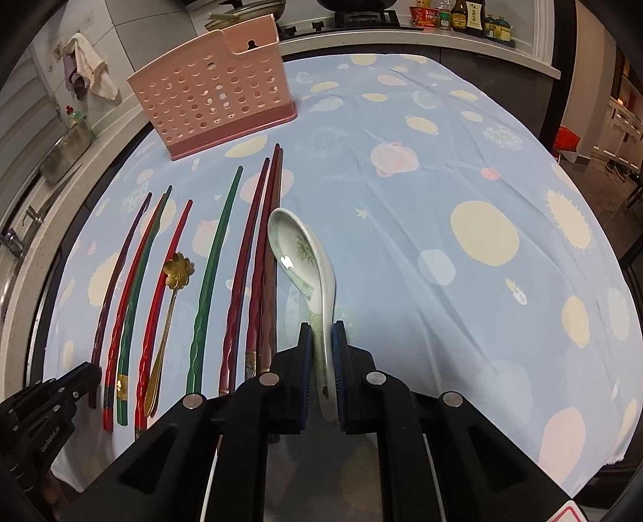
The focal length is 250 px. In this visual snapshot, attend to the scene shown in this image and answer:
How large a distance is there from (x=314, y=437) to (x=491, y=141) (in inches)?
11.67

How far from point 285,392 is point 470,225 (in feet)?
0.49

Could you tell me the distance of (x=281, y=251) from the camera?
5.98 inches

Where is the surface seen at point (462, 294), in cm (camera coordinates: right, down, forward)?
(7.8, 1.4, 12.3)

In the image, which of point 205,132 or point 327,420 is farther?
point 205,132

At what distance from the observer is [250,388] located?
6.8cm

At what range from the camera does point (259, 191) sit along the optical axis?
0.19m

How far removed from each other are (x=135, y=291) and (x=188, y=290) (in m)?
0.06

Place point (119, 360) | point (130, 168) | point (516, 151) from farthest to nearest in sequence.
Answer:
point (130, 168) → point (516, 151) → point (119, 360)

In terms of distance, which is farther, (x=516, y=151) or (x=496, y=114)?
(x=496, y=114)

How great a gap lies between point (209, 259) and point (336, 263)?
92 millimetres

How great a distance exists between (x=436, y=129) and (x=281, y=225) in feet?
0.63

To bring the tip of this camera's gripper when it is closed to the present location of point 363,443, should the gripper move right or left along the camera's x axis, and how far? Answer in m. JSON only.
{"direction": "right", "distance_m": 0.018}

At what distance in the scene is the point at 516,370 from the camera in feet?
0.31

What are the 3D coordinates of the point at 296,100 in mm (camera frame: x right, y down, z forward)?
(-37, -237, 289)

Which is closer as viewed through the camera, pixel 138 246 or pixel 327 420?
pixel 327 420

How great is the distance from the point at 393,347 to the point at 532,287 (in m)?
0.10

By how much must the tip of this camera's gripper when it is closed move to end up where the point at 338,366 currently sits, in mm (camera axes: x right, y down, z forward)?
(4, -2, -45)

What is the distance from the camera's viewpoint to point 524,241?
130mm

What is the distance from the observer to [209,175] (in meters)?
0.22

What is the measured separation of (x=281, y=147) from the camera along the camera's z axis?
22.3 cm

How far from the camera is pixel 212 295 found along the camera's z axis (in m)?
0.15

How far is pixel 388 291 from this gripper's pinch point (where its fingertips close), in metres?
0.04

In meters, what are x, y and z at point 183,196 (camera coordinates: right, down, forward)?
(-0.141, -0.074, 0.215)

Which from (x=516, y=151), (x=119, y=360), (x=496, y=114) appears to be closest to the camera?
(x=119, y=360)

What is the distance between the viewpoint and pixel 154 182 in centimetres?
24.9

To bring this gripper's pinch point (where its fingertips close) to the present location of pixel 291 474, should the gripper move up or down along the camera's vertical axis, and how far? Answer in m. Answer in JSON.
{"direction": "down", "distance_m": 0.064}
